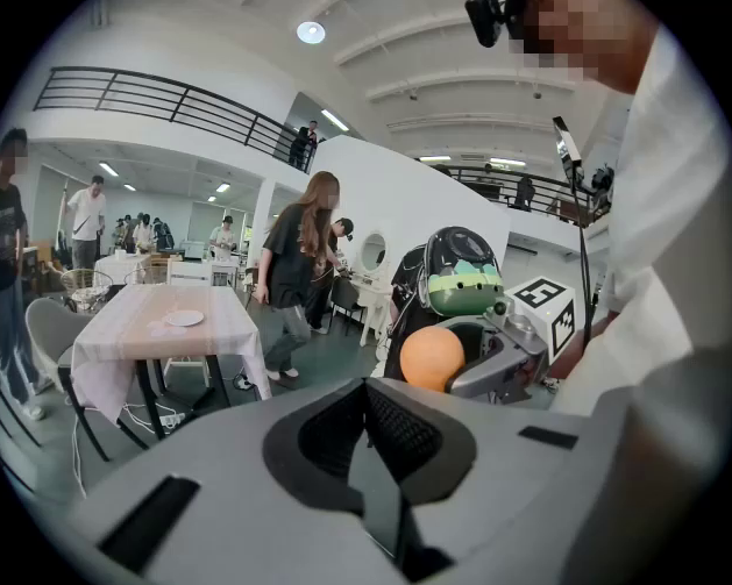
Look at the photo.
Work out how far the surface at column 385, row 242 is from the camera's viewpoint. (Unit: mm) 2595 millimeters
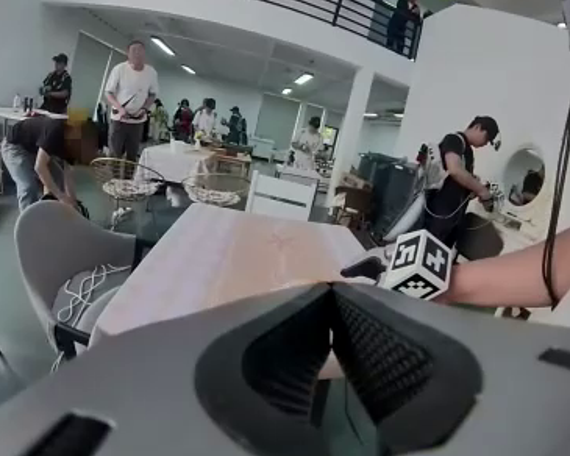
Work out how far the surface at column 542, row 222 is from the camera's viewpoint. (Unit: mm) 1364 millimeters
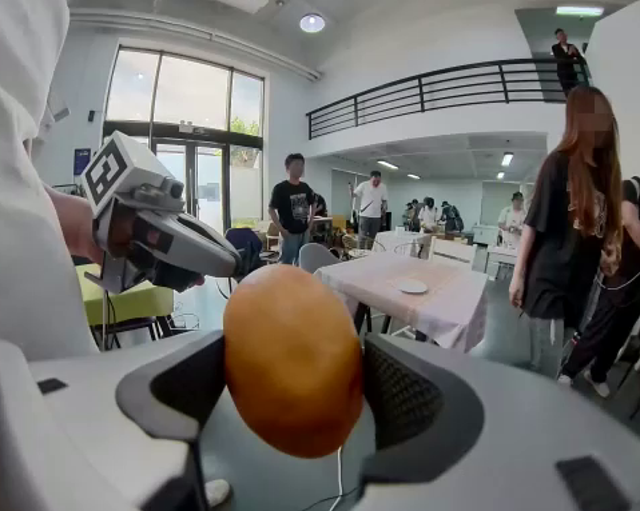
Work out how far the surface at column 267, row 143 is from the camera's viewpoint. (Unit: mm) 4297 millimeters
